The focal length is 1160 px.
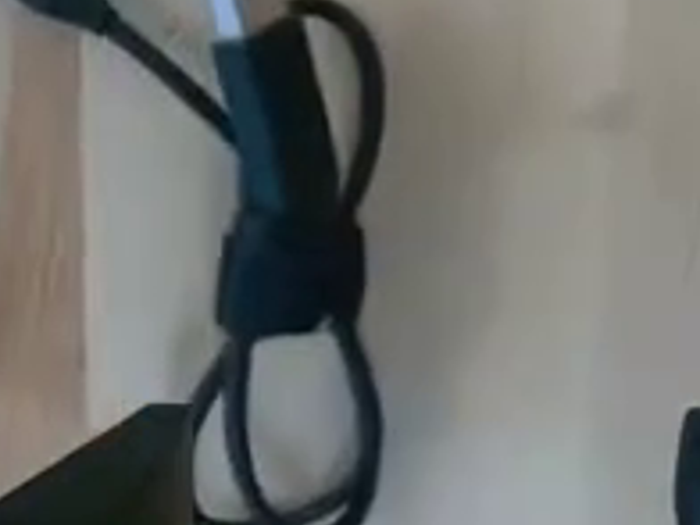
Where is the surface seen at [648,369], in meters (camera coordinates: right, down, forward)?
(0.052, 0.019, 0.201)

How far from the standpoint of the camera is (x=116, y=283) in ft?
0.652

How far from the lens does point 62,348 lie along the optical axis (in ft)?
0.661

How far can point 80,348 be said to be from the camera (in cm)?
20.1

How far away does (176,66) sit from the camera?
19.0cm

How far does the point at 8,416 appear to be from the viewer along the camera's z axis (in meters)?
0.204

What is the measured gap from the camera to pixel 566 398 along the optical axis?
202 millimetres

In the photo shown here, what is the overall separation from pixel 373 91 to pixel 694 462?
0.332 feet

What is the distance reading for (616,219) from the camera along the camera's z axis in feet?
0.640

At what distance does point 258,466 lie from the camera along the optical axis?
20.6cm

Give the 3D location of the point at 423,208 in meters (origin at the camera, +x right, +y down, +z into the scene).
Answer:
(0.012, -0.009, 0.195)

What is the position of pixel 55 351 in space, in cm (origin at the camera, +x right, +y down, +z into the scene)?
(-5.1, 1.6, 20.2)

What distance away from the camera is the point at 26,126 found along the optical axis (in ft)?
0.633

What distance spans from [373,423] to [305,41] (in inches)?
2.65
